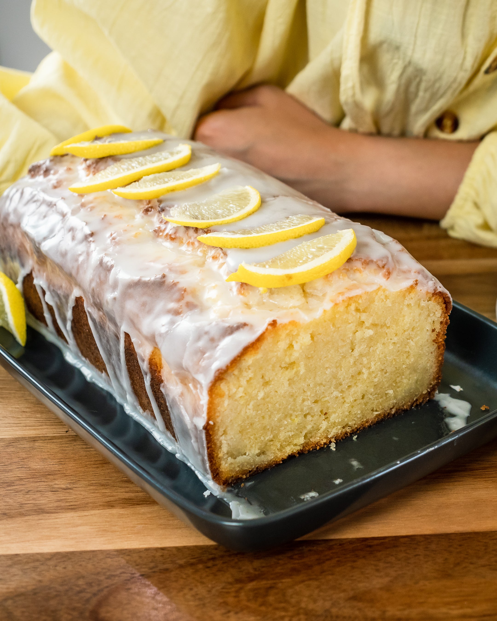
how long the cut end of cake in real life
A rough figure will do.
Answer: Along its longest axis, the cut end of cake measures 111 millimeters.
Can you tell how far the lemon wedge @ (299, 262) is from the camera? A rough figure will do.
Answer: Measured from the camera, the lemon wedge @ (299, 262) is 371 millimeters away.
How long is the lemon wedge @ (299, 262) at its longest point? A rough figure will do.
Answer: The overall length of the lemon wedge @ (299, 262) works out to 53 millimeters.
